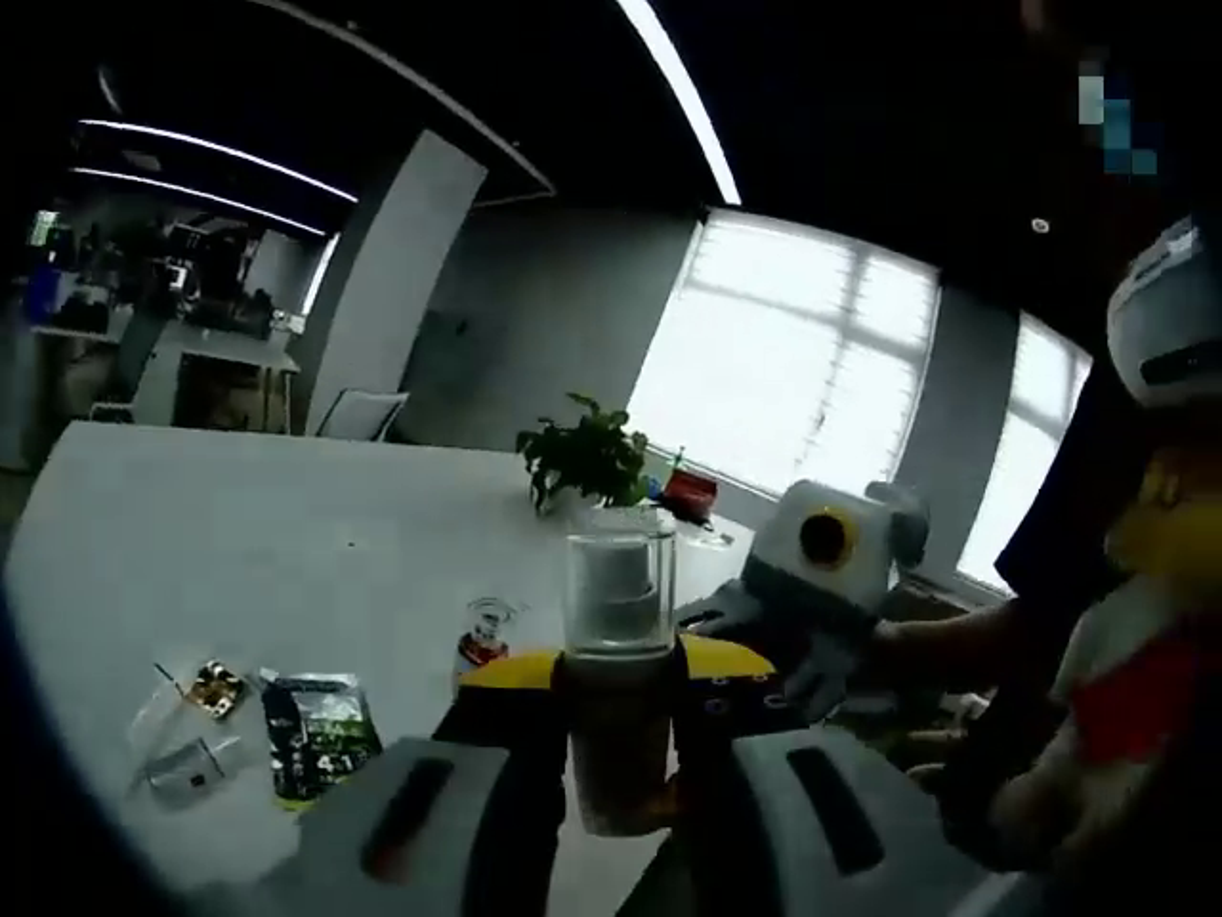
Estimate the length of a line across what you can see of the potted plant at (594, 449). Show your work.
Physical span ≈ 35.3 cm
Edge pixels: (524, 456), (646, 445)
Span in pixels = sqrt((646 - 524)^2 + (456 - 445)^2) = 122 px
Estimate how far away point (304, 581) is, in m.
0.411
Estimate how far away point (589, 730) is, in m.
0.093
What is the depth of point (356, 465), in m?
0.875
